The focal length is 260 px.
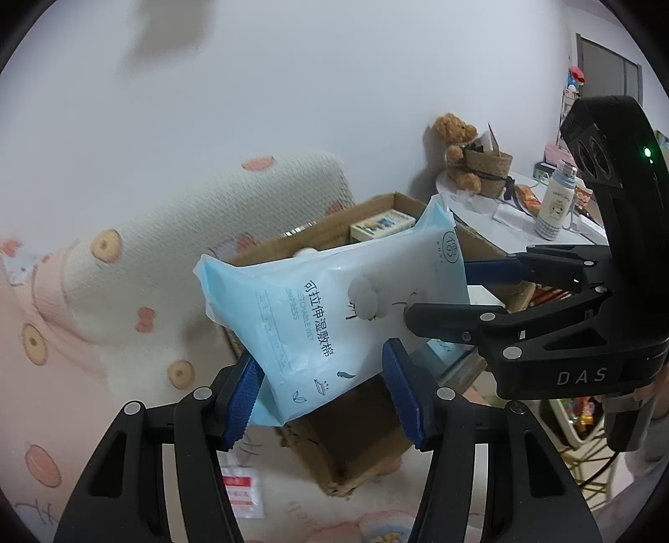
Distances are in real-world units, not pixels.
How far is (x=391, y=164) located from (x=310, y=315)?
24.42 inches

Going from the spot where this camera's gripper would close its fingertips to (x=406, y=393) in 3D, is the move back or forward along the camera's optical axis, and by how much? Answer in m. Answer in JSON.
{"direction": "back", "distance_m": 0.048}

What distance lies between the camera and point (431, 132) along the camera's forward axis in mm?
635

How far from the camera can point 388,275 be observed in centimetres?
14.5

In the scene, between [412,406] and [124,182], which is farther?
[124,182]

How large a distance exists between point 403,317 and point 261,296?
0.271 ft

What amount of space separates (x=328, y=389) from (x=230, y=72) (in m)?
0.470

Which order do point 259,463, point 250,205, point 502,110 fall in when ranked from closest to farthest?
point 259,463 → point 250,205 → point 502,110

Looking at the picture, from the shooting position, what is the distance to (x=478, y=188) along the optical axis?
0.581 meters

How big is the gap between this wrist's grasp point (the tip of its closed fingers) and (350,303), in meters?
0.025

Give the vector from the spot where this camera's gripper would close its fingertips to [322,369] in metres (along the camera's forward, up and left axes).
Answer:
(-0.002, -0.013, 0.004)

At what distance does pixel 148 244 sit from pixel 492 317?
1.274ft

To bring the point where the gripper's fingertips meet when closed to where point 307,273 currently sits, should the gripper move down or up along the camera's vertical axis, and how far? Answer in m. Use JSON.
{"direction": "up", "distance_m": 0.037}

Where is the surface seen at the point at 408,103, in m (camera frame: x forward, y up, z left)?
(0.533, 0.454, -0.201)

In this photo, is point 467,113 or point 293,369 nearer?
point 293,369

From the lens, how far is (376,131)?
0.541 meters

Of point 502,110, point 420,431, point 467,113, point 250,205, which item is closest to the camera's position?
point 420,431

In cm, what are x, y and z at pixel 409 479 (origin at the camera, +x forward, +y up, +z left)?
(25.0, -26.5, -10.4)

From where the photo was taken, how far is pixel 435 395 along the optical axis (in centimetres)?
7.6

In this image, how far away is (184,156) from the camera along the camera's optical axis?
1.138 feet

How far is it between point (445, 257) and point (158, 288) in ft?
1.266

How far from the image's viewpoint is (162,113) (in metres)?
0.281

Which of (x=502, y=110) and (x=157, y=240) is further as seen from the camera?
(x=502, y=110)

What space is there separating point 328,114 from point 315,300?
476 millimetres

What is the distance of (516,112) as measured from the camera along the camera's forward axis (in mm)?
842

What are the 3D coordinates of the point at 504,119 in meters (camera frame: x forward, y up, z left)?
(0.812, 0.733, -0.804)

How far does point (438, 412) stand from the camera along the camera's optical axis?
0.070 meters
